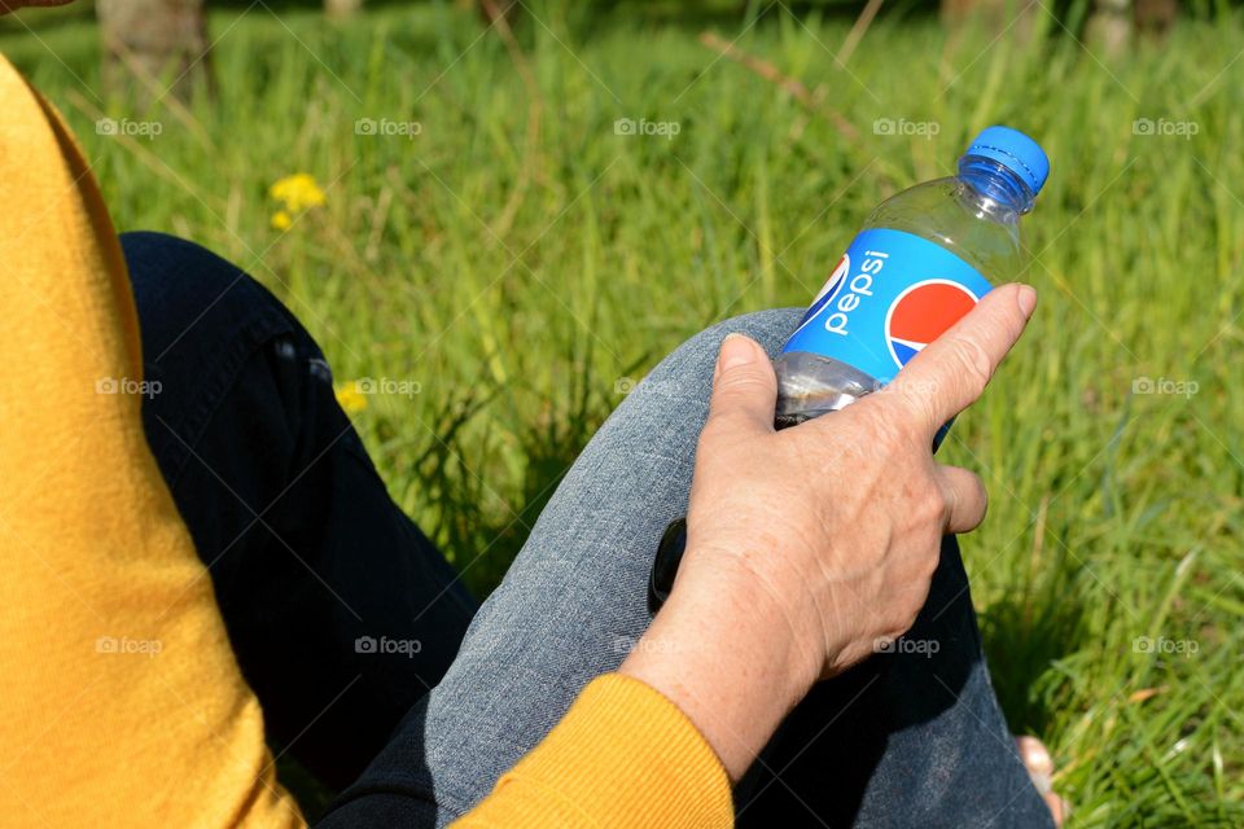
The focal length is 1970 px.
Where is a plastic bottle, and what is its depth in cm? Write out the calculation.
Position in the image: (901, 290)
Endpoints: (648, 605), (1033, 143)
Size in pixels = sqrt((1033 - 648)**2 + (605 - 143)**2) = 601 px
Actual size ~ 21.5 cm
Depth = focal length * actual size / size in pixels = 1970 * 21.5 / 601 = 70.5 cm
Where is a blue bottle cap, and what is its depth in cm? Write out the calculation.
Position in the image: (1013, 154)
Endpoints: (980, 134), (1048, 174)
Size in pixels = sqrt((1048 - 980)**2 + (174 - 134)**2) = 79 px
Actual size ~ 2.9 cm
Depth = focal length * actual size / size in pixels = 1970 * 2.9 / 79 = 72.3 cm
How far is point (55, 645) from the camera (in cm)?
50.9
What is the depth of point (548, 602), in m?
0.656
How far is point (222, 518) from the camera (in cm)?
72.5
